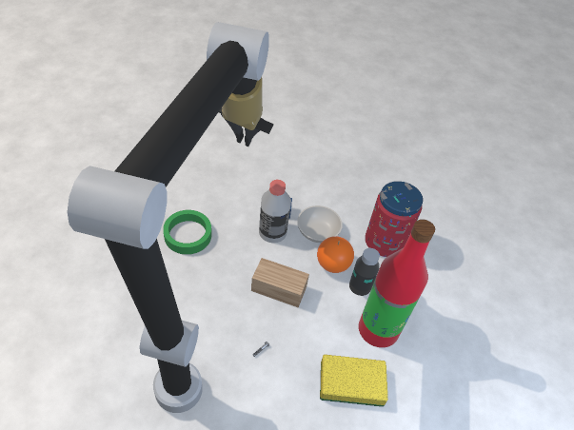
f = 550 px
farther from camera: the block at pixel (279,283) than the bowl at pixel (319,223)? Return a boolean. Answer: false
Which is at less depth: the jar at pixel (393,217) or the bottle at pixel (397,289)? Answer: the bottle
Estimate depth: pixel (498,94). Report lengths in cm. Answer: 150.9 centimetres
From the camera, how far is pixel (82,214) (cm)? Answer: 44.8 centimetres
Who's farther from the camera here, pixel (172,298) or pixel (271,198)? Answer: pixel (271,198)
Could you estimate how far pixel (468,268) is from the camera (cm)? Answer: 112.1 centimetres
